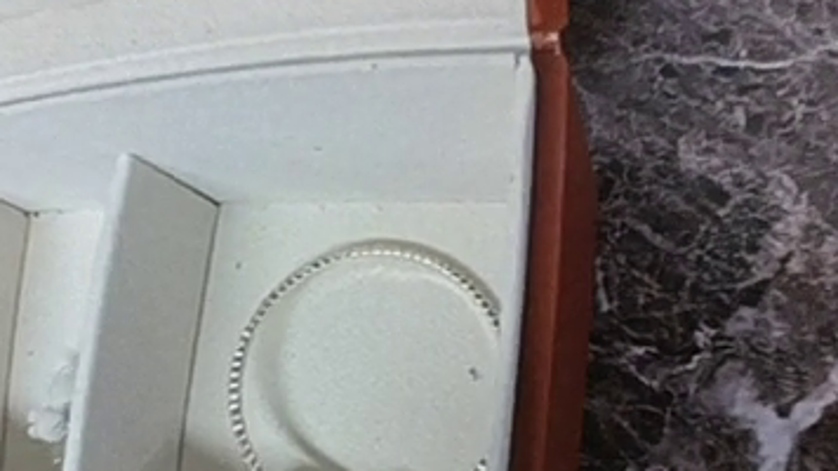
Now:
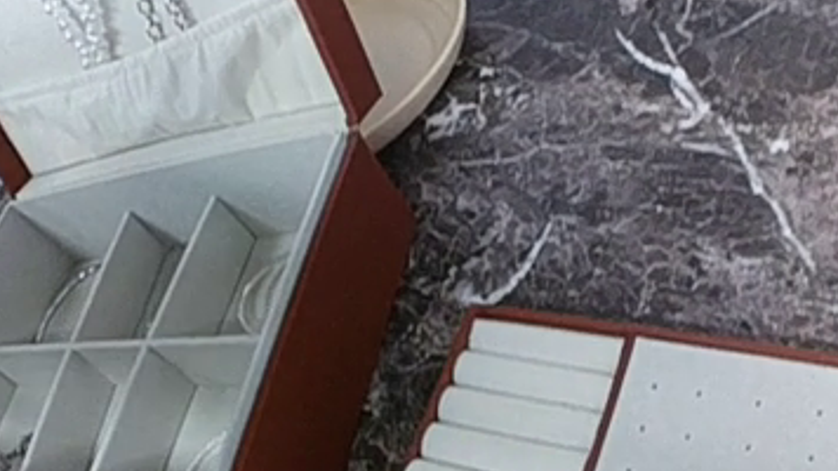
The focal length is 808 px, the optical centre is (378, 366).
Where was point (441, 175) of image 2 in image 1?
[624, 79]
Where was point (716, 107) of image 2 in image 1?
out of view
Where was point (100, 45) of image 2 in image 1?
out of view
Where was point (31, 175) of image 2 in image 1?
out of view
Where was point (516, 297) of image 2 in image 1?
out of view
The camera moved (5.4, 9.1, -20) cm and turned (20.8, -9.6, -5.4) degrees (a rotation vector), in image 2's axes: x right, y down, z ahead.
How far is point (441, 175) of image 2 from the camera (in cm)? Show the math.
Same point in image 1: (624, 79)
Lens distortion: too large to triangulate
Estimated depth ~ 36.0 cm
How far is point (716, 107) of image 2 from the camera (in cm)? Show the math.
Same point in image 1: out of view, so can't triangulate
Estimated depth ~ 31.0 cm
